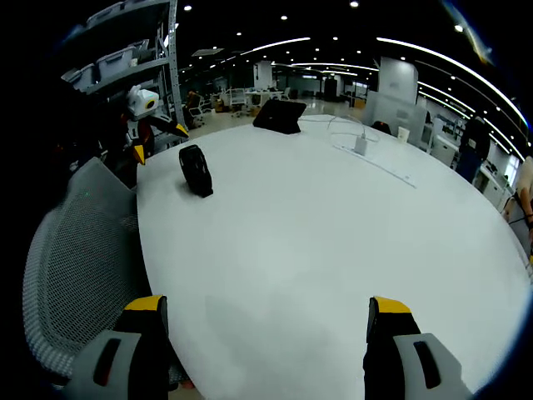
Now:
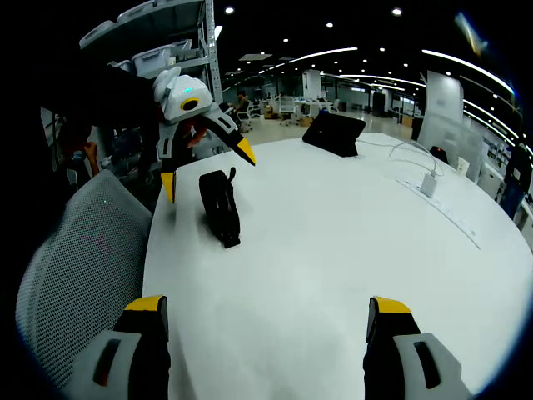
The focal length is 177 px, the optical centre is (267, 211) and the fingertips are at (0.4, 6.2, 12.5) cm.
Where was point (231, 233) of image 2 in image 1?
[206, 189]
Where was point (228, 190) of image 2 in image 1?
[202, 157]
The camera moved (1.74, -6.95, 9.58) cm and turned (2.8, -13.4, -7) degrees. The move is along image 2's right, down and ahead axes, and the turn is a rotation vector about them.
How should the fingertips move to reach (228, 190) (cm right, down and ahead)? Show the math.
In image 1: (202, 157)
Lens distortion: too large to triangulate
Estimated depth ≈ 25.6 cm
Right of the camera ≈ -5.8 cm
Down from the camera ≈ -3.1 cm
Offset = (right, down, depth) − fingertips = (-5.8, -3.1, 25.6) − (0.4, 6.2, 12.5) = (-6.2, -9.3, 13.1) cm
Would closing now pinch that exact spot? no
